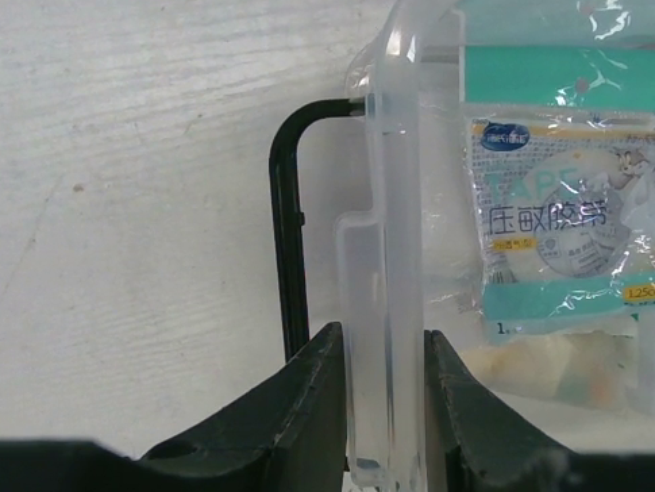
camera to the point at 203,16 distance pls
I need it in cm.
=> 21.8
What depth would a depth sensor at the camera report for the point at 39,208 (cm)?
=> 23.0
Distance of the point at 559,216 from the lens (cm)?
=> 18.8
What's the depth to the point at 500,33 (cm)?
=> 18.8
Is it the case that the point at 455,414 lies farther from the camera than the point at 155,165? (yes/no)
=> no
